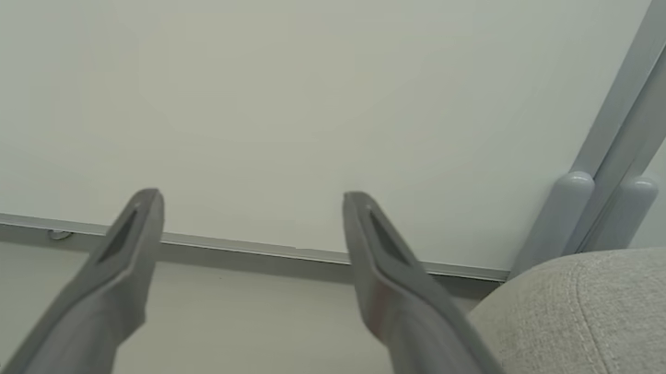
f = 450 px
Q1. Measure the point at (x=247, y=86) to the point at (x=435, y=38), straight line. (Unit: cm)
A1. 18.9 cm

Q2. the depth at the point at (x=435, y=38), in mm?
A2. 452 mm

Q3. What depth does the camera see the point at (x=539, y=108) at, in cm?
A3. 50.1 cm

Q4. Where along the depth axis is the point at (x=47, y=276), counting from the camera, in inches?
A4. 23.2 in

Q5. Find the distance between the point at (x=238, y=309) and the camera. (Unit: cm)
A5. 60.5 cm

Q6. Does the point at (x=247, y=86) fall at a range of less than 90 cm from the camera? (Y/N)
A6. Y

